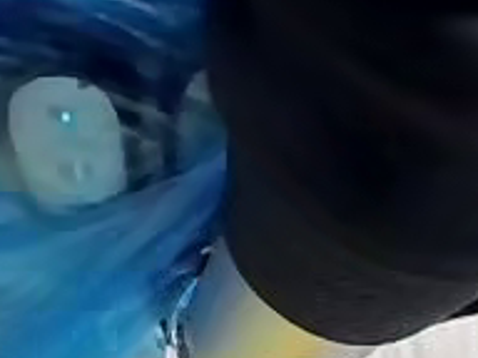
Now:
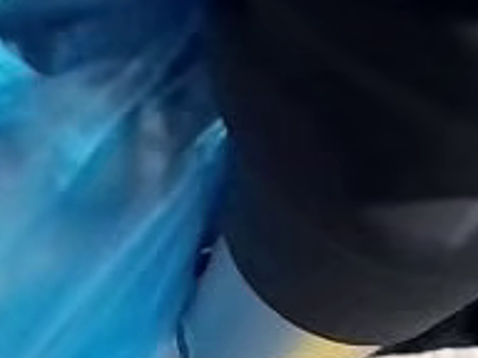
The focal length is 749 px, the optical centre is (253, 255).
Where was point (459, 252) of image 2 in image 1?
on the gripper
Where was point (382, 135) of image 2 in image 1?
on the gripper
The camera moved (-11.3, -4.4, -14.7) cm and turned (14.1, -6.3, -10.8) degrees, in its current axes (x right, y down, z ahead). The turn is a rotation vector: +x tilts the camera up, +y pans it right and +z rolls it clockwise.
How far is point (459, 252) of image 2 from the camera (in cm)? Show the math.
Same point in image 1: it moves with the camera, so can't triangulate
Estimated depth ≈ 8.7 cm
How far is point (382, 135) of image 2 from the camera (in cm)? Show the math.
Same point in image 1: it moves with the camera, so can't triangulate
Estimated depth ≈ 7.3 cm
